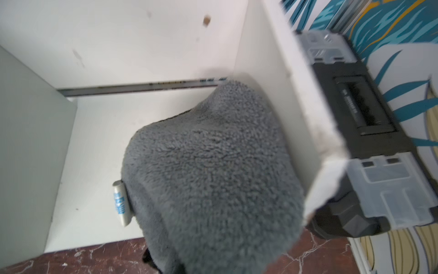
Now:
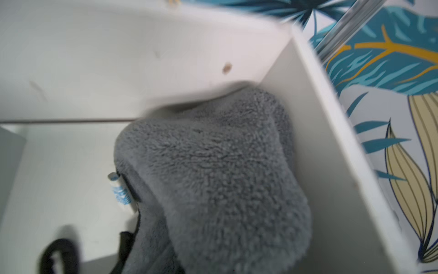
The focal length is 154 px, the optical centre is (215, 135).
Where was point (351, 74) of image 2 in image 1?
[380, 33]
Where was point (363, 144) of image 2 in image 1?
[397, 110]
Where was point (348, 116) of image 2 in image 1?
[378, 82]
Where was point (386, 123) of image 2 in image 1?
[425, 82]
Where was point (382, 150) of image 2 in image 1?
[421, 114]
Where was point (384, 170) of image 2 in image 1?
[425, 137]
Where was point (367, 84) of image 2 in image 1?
[400, 41]
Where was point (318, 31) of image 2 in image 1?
out of view
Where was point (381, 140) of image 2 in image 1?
[419, 103]
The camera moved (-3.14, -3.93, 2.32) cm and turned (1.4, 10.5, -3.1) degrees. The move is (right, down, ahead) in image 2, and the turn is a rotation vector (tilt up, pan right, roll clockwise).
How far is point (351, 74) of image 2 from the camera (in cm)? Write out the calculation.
Same point in image 1: (380, 33)
Lens distortion: small, but non-square pixels can throw off triangulation
Depth by eye ≈ 37.9 cm
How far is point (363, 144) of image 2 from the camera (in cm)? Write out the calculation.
Same point in image 1: (397, 110)
Lens distortion: small
Corrected for the turn = (397, 110) rotated by (-1.4, -10.5, 3.1) degrees = (341, 125)
Parallax in x = 341 - 363 = -22 px
Pixels from centre = 341 - 215 = 126 px
Depth = (focal length × move right - pixels from centre × move ahead) / parallax = (154 × (-3.14) - 126 × 2.32) / (-22) = (-483.56 - 292.32) / (-22) = -775.88 / (-22) = 35.3 cm
